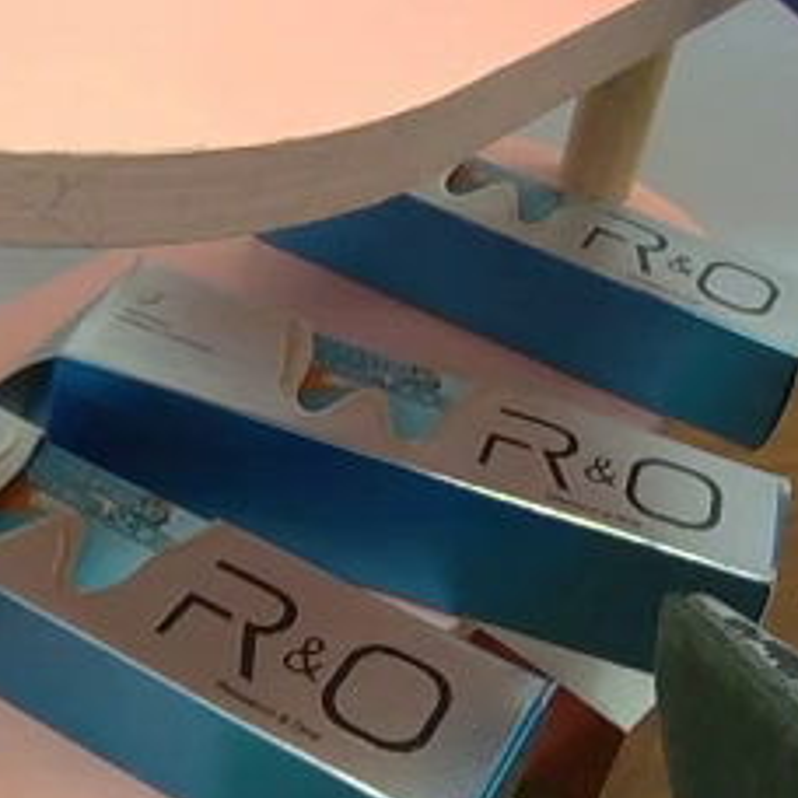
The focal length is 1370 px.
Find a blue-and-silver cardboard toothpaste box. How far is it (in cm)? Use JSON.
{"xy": [313, 719], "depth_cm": 27.1}
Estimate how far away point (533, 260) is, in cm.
42.4
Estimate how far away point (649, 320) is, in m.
0.414
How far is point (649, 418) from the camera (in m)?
0.429
